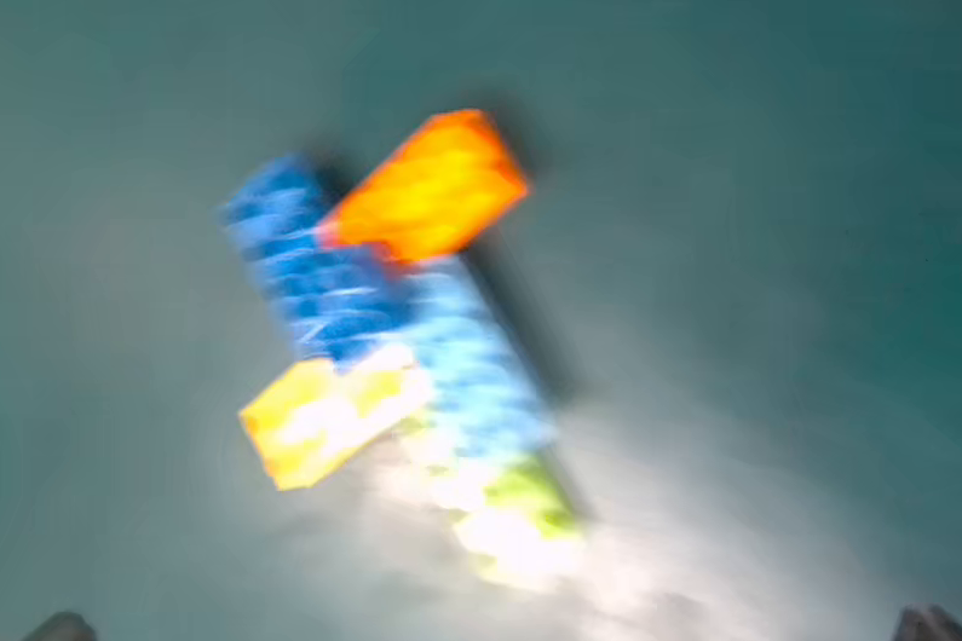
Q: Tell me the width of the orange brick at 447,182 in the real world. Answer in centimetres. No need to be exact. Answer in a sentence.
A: For the orange brick at 447,182, the width is 5 centimetres.
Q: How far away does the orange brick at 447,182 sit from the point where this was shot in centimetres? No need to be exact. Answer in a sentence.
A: The orange brick at 447,182 lies at roughly 28 centimetres from the camera.
